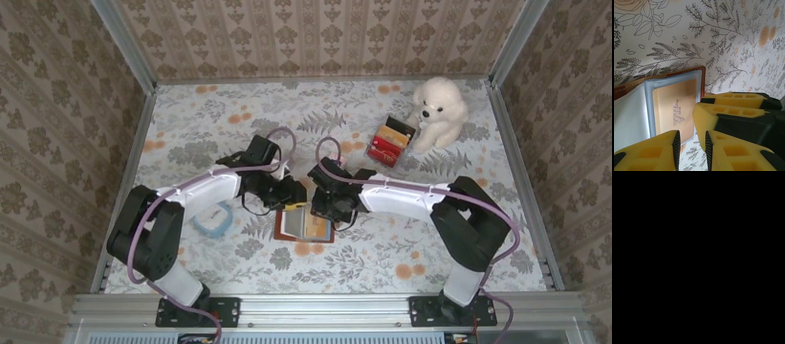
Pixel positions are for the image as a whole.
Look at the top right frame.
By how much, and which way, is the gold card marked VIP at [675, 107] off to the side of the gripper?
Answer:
Left 0.7 inches
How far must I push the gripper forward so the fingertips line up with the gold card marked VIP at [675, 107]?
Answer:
2.3 inches
